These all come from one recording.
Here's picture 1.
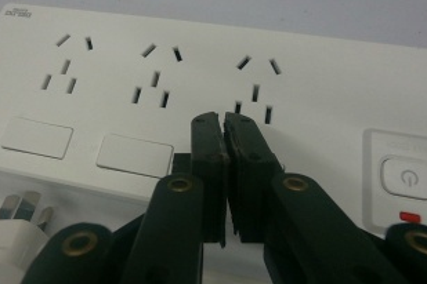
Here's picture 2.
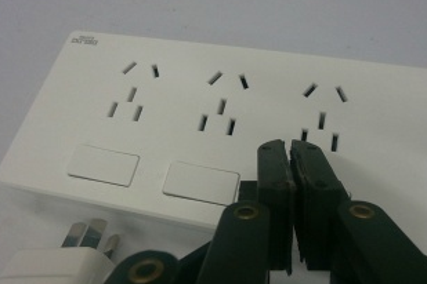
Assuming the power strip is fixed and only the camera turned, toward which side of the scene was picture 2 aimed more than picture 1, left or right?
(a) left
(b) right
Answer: a
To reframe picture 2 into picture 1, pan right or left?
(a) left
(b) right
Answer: b
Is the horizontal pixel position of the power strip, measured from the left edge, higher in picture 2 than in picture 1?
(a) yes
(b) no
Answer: a
